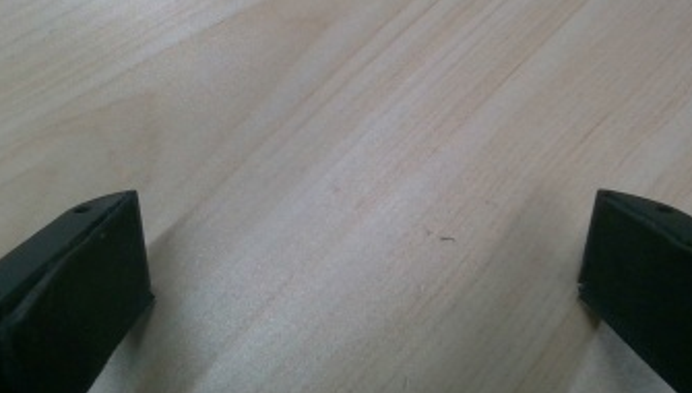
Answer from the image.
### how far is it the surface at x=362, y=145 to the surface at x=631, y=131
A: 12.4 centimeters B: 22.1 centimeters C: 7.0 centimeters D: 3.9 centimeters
C

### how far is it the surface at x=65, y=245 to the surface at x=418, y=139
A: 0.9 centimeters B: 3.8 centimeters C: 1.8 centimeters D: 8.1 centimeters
D

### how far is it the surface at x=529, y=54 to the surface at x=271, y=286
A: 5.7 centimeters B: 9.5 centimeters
B

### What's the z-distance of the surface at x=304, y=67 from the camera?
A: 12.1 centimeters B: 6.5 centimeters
A

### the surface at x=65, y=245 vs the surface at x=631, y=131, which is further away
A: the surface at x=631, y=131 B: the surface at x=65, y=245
A

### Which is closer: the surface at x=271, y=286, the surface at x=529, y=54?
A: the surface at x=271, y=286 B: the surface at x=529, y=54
A

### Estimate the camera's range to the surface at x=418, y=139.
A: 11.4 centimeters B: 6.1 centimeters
A

